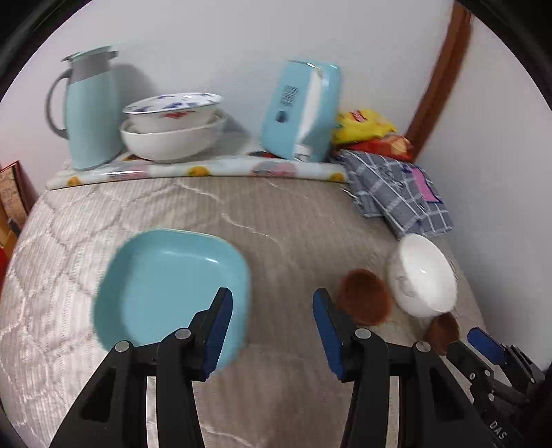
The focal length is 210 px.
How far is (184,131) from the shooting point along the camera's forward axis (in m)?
0.258

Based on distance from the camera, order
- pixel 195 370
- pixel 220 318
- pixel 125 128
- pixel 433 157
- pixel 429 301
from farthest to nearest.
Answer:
pixel 433 157 → pixel 125 128 → pixel 429 301 → pixel 220 318 → pixel 195 370

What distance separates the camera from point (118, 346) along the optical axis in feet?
0.202

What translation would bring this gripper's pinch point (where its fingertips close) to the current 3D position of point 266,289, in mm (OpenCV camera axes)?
(-6, 21, 101)

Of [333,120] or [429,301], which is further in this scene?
[333,120]

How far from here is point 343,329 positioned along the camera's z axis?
8.1 cm

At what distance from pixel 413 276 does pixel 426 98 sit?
0.583 m

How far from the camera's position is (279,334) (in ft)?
0.666

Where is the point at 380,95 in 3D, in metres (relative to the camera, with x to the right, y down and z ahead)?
(0.301, -0.402, 0.434)

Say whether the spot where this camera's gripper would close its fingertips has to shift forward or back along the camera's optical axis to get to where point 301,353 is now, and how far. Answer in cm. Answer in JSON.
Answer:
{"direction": "forward", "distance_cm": 6.3}

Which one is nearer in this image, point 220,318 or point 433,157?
point 220,318

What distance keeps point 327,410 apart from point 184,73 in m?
0.596

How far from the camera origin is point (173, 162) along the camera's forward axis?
30.5cm

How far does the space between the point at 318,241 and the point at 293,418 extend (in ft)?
0.742

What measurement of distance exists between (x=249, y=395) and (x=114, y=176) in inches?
14.36

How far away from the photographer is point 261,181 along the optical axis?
0.345 metres

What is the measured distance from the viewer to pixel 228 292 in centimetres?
11.3

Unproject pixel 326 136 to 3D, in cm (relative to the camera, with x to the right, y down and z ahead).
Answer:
(10.3, -19.8, 36.6)

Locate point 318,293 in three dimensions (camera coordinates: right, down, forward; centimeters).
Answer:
(2.5, 2.9, 11.2)

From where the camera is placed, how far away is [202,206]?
0.941 ft

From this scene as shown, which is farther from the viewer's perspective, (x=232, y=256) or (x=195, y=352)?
(x=232, y=256)

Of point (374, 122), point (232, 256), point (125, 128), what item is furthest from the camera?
point (374, 122)

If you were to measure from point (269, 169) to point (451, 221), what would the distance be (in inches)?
16.95

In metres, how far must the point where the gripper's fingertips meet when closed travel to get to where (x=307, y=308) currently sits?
0.112

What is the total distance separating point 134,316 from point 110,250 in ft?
0.353

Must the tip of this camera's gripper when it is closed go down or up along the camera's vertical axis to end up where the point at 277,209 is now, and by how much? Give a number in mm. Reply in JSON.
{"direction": "up", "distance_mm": 79}

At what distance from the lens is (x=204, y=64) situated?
313mm
